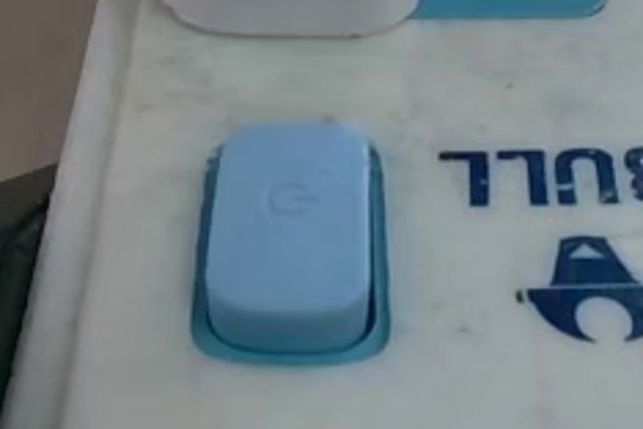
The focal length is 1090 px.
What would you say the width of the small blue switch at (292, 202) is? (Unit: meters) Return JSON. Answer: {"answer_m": 0.012}
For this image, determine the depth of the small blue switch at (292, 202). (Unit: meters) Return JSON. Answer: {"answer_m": 0.075}
